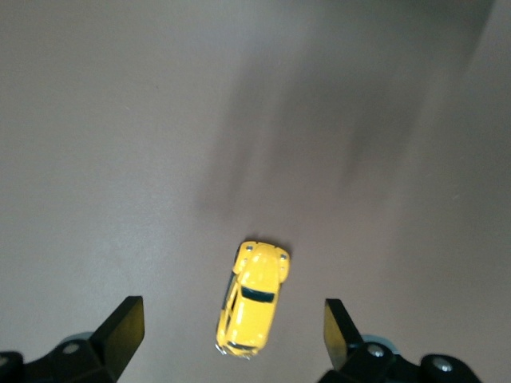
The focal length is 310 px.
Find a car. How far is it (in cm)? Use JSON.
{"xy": [259, 271], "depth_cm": 26.5}
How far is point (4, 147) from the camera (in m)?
0.25
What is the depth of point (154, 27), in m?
0.25
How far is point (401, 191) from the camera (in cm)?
28.8
